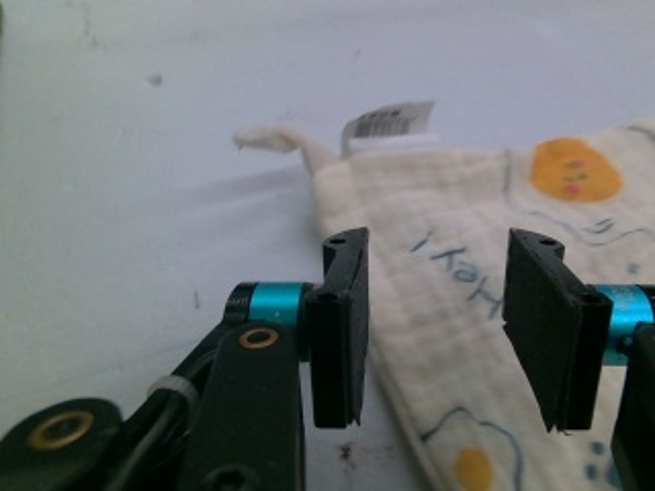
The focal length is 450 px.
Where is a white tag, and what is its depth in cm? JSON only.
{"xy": [387, 127], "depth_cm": 18.1}
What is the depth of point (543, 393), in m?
0.082
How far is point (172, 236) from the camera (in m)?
0.139
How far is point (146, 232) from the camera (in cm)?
13.9
